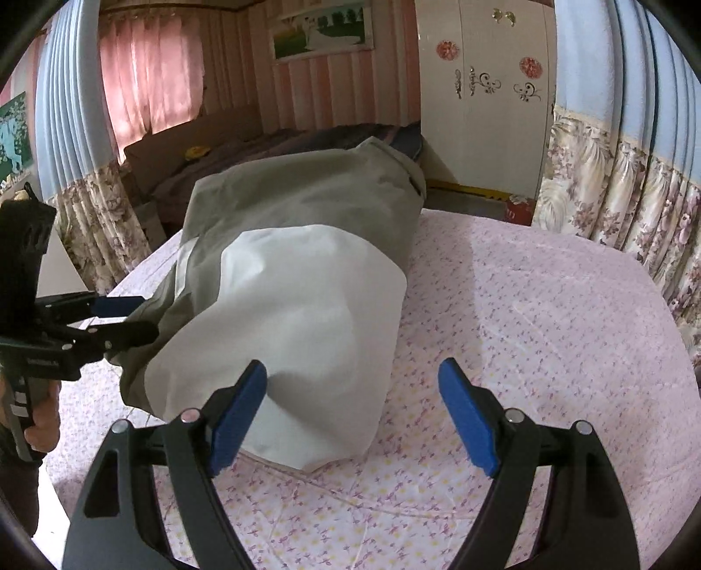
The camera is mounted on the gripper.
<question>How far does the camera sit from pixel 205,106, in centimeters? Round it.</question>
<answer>The camera is 221 cm from pixel 205,106.</answer>
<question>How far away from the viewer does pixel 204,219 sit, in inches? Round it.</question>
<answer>About 9 in from the camera.</answer>
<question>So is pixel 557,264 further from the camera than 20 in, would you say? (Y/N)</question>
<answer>N.</answer>
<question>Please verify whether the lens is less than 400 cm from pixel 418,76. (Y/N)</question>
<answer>Y.</answer>
